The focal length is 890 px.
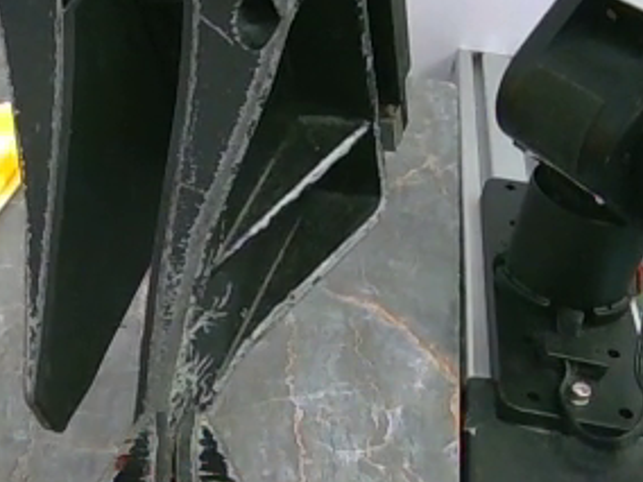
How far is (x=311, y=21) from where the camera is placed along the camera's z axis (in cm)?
17.5

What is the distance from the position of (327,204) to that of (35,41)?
7.2cm

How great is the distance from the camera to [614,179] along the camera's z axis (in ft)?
1.262

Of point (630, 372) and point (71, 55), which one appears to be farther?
point (630, 372)

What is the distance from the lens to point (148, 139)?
0.194m

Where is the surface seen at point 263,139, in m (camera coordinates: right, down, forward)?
(-0.012, -0.020, 0.181)

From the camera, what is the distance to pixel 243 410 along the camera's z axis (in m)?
0.383

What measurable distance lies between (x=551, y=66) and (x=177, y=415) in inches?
11.18

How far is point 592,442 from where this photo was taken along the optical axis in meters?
0.396

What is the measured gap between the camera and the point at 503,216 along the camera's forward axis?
0.523 metres

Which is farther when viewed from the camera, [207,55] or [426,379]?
[426,379]

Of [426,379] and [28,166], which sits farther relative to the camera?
[426,379]

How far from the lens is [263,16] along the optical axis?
0.508 feet

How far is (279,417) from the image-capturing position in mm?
383

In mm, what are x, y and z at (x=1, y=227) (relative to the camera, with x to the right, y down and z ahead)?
(-173, -8, 465)

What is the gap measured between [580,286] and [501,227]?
81mm

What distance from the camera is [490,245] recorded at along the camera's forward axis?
1.634 ft

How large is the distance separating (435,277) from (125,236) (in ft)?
1.029

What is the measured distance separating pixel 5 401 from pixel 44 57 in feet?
0.778

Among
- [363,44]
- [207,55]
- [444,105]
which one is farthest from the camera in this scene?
[444,105]

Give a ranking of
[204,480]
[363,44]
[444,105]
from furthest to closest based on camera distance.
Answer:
[444,105] > [363,44] > [204,480]

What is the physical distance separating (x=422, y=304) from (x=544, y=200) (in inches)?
3.08

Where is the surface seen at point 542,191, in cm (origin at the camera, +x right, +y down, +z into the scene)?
(10.2, -2.2, 43.9)
